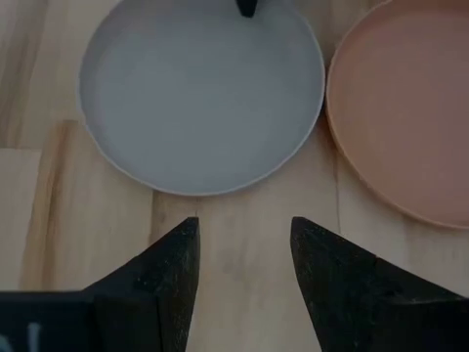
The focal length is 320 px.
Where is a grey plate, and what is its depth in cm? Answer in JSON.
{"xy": [202, 86], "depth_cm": 25.3}
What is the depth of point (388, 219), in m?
0.226
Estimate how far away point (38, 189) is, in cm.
23.8
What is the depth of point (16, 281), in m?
0.222
